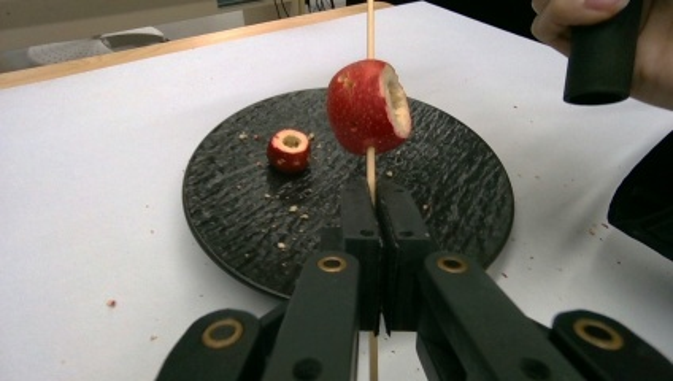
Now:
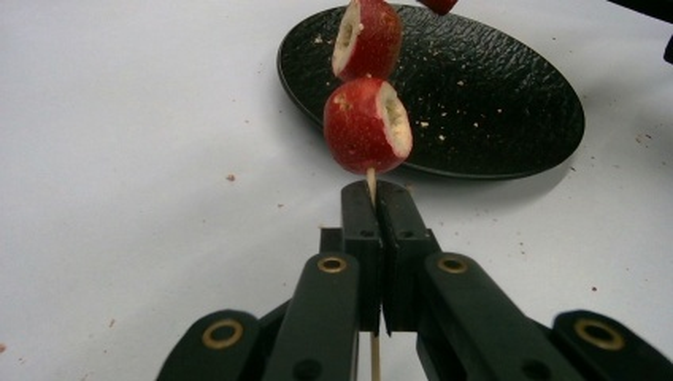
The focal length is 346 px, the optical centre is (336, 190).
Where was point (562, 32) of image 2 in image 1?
[526, 98]
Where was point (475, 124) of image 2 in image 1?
hidden
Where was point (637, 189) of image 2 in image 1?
[581, 300]
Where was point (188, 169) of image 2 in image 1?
[72, 294]
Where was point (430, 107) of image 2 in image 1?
hidden
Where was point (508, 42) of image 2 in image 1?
[449, 122]
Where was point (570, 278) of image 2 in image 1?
out of view
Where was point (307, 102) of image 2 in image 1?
[201, 216]
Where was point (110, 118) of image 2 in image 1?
[15, 235]
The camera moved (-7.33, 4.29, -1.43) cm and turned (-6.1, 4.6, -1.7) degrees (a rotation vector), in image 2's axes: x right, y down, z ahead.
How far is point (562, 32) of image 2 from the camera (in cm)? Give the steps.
In image 1: (526, 98)
Lens distortion: small
With the camera's turn undone = (526, 98) rotated by (6.1, -4.6, 1.7) degrees = (500, 67)
Parallax in x = 500 - 562 = -62 px
Pixels from centre = 500 - 336 = 164 px
Depth = (focal length · move right - pixels from centre · move ahead) / parallax = (346 · (-7.33) - 164 · (-1.43)) / (-62) = (-2536.18 - (-234.52)) / (-62) = -2301.66 / (-62) = 37.1 cm
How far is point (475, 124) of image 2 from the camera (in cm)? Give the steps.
In image 1: hidden, so can't triangulate
Depth ≈ 22.3 cm
